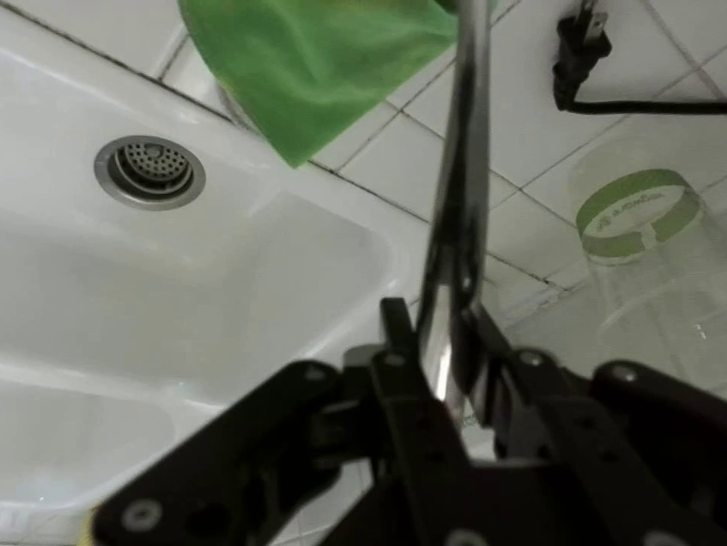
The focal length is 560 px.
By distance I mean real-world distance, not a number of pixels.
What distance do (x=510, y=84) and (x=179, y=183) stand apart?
1.307 feet

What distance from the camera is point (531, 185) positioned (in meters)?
0.370

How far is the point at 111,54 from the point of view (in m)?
0.250

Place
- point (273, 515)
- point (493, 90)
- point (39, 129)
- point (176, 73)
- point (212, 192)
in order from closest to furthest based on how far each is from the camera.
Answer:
point (273, 515) < point (176, 73) < point (493, 90) < point (39, 129) < point (212, 192)

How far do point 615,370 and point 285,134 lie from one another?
21.1 cm

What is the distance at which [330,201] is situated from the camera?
0.355 m

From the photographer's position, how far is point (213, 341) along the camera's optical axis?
64.7 cm

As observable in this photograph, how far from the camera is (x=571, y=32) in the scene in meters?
0.267

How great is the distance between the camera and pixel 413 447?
9.1 centimetres

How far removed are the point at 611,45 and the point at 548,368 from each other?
0.742ft

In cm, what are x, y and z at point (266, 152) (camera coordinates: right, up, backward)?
(-5.5, 6.8, -31.1)

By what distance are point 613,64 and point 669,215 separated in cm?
9.5

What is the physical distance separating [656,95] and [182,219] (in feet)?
1.583

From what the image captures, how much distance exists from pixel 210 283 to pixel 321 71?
1.545ft

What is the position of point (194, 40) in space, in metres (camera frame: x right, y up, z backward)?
(-0.075, 0.103, -0.242)

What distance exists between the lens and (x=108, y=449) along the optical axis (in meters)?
0.769

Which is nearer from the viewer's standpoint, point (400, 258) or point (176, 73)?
point (176, 73)

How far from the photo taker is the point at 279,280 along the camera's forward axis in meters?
0.583

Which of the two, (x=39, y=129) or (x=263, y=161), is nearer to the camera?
(x=263, y=161)

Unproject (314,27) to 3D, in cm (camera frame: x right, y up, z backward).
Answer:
(-2.1, 10.2, -23.0)

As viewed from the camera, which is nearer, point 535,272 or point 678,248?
point 678,248

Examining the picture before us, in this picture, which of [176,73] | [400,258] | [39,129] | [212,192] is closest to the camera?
[176,73]

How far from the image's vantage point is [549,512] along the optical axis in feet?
0.285
